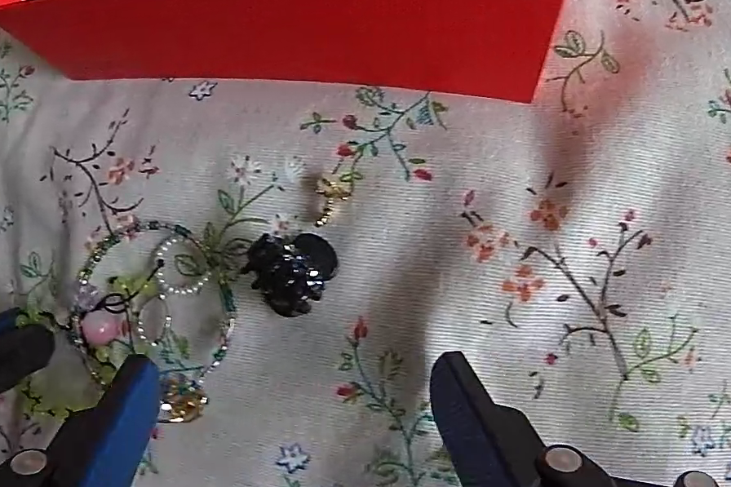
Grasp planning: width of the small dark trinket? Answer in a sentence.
To grasp the small dark trinket, the gripper must open about 23 mm.

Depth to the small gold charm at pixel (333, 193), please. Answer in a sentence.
From the lens, the small gold charm at pixel (333, 193) is about 146 mm away.

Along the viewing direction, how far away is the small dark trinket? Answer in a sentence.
The small dark trinket appears at a camera distance of 134 mm.

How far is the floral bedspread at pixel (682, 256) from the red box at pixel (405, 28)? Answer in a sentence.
Going straight from the floral bedspread at pixel (682, 256) to the red box at pixel (405, 28) covers 100 mm.

